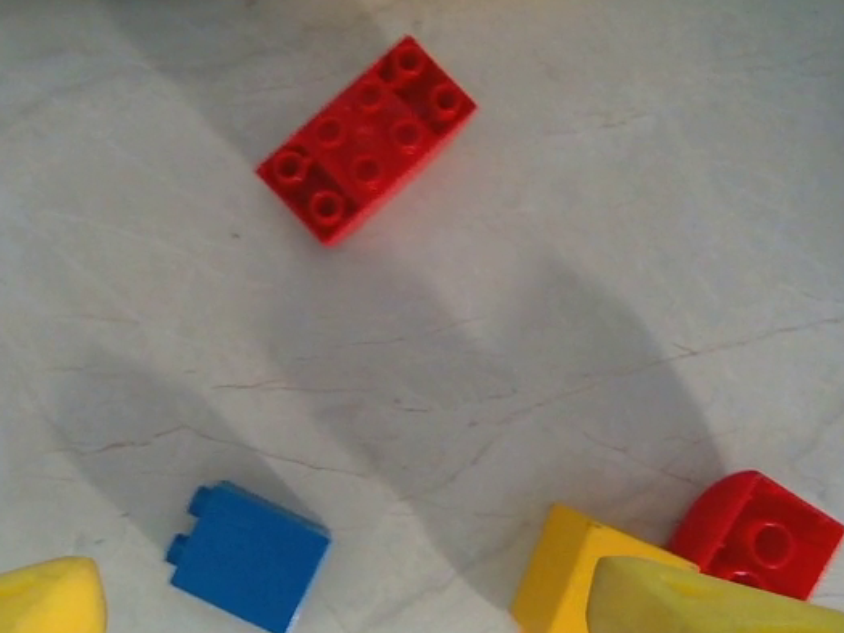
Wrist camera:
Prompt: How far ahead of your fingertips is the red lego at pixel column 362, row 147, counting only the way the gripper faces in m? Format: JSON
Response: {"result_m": 0.13}

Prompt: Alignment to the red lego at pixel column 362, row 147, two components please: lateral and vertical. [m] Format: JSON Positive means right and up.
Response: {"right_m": 0.01, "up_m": 0.05}

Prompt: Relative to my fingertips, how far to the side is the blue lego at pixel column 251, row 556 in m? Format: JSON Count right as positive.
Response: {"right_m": -0.03}

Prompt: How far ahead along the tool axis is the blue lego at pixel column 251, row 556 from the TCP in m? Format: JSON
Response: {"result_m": 0.07}

